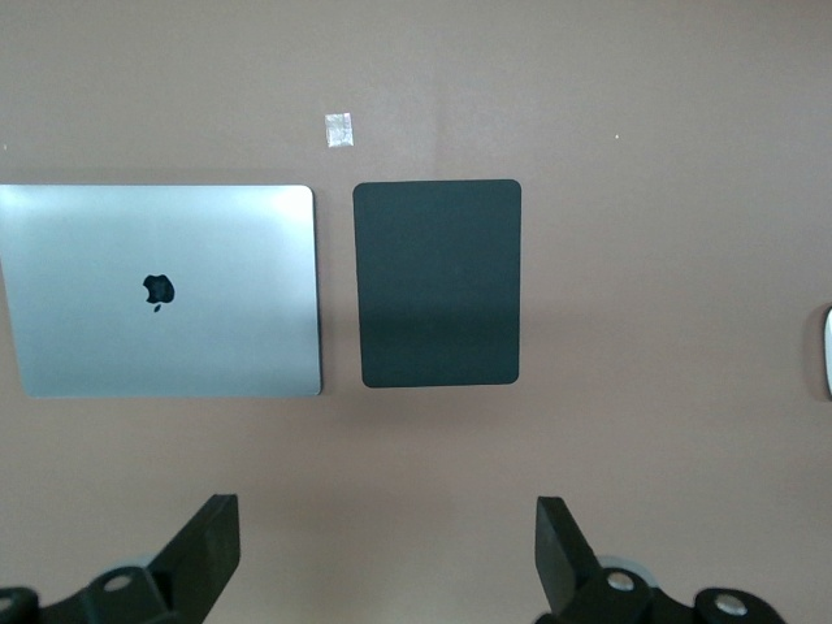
Compared with the jaws, the small pale scrap is off to the left.
Counting only the direction the gripper points, the small pale scrap is ahead of the jaw tips by 33 cm.
For the jaws to point directly at the small pale scrap, the camera frame direction is up.
